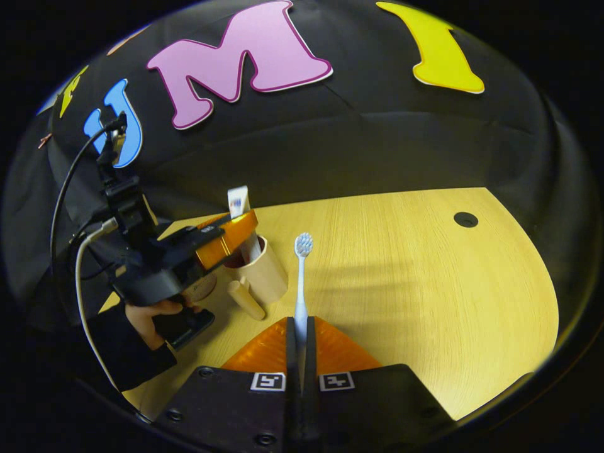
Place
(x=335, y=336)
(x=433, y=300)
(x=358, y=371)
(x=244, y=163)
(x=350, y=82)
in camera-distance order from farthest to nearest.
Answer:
(x=244, y=163), (x=350, y=82), (x=433, y=300), (x=335, y=336), (x=358, y=371)

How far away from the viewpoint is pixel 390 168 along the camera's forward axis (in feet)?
1.326

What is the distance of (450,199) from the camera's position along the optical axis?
372 millimetres

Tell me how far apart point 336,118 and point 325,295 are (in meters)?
0.353

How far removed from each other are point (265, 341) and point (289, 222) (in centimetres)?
39.2

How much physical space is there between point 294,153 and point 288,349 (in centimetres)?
40.8

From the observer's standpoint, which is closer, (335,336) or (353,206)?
(335,336)

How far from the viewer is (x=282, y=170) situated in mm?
456

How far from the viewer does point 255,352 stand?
0.289 feet

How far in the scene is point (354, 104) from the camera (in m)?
0.300

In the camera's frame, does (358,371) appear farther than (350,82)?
No

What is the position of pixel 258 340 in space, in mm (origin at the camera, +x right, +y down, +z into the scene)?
(-26, 77, 101)

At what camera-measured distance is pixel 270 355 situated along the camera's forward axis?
0.278ft

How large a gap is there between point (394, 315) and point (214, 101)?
0.521 metres

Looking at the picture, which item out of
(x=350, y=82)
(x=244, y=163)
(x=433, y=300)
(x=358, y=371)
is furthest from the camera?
(x=244, y=163)

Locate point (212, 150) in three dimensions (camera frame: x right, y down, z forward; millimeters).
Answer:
(-208, -206, 414)

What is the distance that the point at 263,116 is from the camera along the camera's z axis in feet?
1.117

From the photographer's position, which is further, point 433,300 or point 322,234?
point 322,234

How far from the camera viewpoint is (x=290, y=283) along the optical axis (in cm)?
32.5

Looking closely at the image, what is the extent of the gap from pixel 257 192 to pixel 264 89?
305 millimetres

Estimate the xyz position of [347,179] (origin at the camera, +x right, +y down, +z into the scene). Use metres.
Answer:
(0.107, -0.125, 0.454)

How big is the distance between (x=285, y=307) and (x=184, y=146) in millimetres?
465

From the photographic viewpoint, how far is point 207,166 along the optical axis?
1.500 feet
